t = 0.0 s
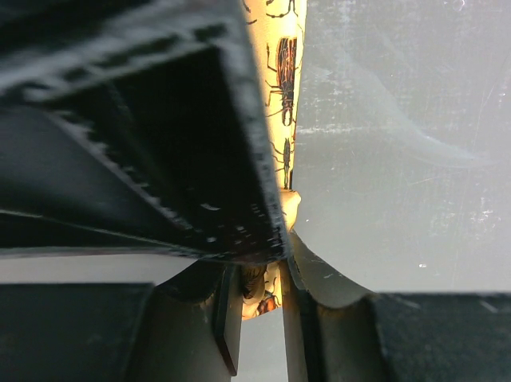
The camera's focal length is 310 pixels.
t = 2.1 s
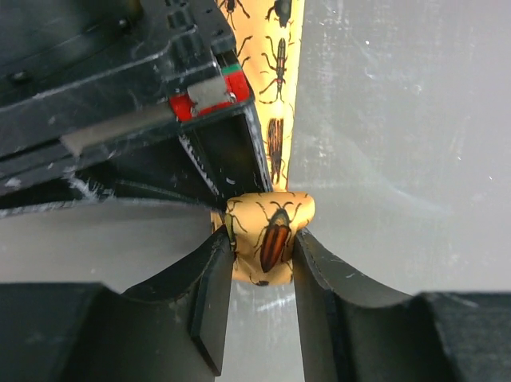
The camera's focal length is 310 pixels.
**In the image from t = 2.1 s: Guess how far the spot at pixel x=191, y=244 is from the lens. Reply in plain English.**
The range from the camera to the spot at pixel x=191, y=244 is 0.171 meters.

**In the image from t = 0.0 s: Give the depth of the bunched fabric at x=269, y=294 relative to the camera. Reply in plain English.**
Along the camera's viewing axis, the bunched fabric at x=269, y=294 is 0.145 meters out.

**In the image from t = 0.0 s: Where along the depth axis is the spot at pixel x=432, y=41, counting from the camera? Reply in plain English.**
From the lens, the spot at pixel x=432, y=41 is about 0.135 meters away.

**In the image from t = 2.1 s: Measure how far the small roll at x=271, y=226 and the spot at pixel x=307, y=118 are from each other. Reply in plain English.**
The actual distance between the small roll at x=271, y=226 and the spot at pixel x=307, y=118 is close to 0.069 meters.

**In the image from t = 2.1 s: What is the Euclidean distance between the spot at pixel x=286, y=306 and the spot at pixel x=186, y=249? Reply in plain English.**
The distance from the spot at pixel x=286, y=306 to the spot at pixel x=186, y=249 is 0.068 meters.

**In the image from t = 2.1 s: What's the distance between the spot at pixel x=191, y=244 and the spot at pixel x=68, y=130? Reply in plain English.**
distance from the spot at pixel x=191, y=244 to the spot at pixel x=68, y=130 is roughly 0.108 meters

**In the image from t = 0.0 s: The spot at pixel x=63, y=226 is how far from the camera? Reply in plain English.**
The camera is separated from the spot at pixel x=63, y=226 by 0.062 meters.

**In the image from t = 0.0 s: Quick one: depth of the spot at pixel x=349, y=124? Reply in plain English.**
The estimated depth of the spot at pixel x=349, y=124 from the camera is 0.144 meters.

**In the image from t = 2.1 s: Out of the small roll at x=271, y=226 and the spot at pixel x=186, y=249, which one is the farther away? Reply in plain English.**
Looking at the small roll at x=271, y=226 and the spot at pixel x=186, y=249, the one further back is the spot at pixel x=186, y=249.

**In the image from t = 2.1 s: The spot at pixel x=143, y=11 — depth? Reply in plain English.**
Measured from the camera, the spot at pixel x=143, y=11 is 0.082 meters away.

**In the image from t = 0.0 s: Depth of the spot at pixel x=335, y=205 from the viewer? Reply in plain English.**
The z-distance from the camera to the spot at pixel x=335, y=205 is 0.156 meters.

